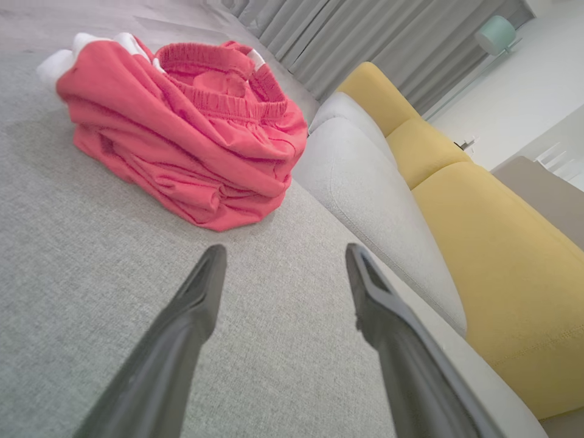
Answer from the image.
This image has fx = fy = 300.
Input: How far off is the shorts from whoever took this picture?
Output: 198 millimetres.
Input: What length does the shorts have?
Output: 193 millimetres.
